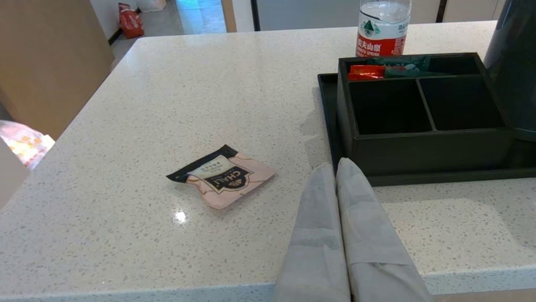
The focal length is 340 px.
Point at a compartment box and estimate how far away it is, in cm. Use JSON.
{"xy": [422, 123], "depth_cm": 34.6}
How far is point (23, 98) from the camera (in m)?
1.559
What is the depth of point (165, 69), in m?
0.579
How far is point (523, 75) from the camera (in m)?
0.365
